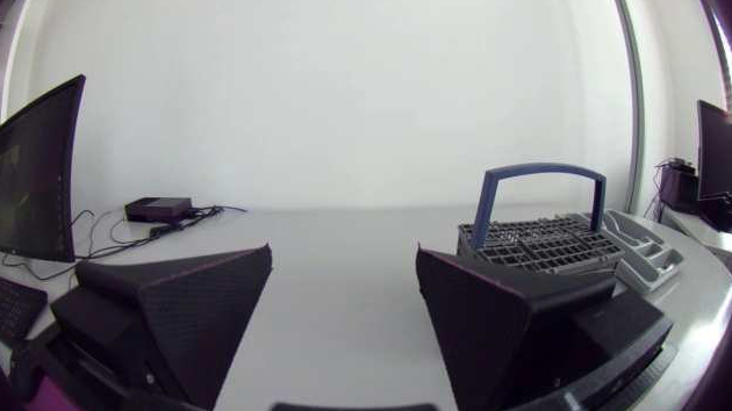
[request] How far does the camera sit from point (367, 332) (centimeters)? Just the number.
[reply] 31
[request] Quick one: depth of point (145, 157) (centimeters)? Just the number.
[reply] 73
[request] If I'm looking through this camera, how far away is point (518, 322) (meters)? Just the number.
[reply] 0.04
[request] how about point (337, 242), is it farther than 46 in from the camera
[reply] no
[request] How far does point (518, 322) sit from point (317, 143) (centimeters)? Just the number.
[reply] 77
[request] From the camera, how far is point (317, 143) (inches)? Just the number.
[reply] 30
